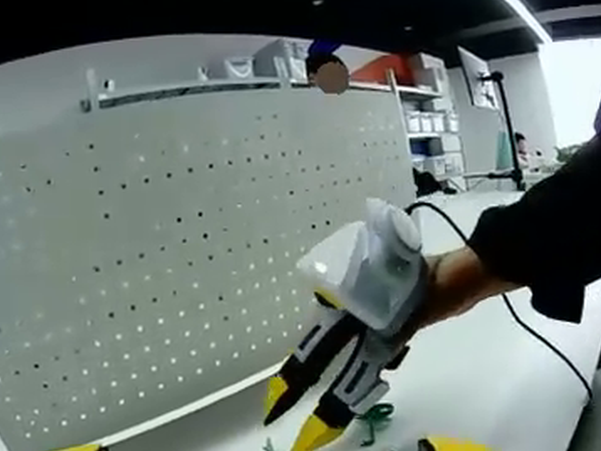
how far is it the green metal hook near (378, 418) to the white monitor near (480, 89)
2177 millimeters.

